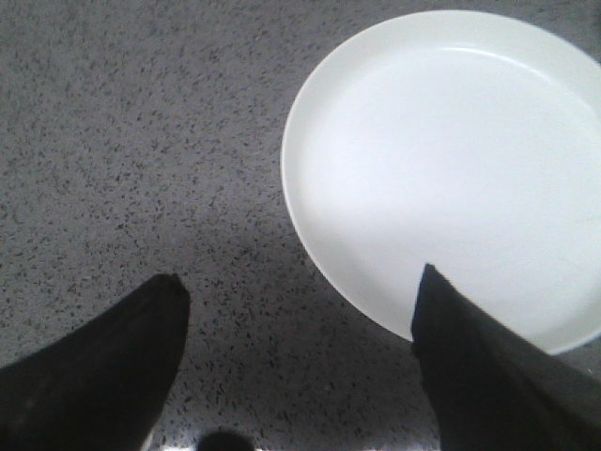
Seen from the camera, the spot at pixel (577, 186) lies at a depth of 24.1 cm.
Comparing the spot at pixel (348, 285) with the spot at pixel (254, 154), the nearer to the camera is the spot at pixel (348, 285).
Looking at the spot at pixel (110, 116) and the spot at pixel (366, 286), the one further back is the spot at pixel (110, 116).
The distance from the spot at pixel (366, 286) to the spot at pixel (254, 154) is 9.5 cm.
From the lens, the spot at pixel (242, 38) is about 28.7 cm away.
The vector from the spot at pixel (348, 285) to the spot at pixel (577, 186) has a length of 13.3 cm.
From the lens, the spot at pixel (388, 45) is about 26.7 cm away.
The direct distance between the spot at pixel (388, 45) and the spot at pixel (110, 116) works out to 16.6 cm.
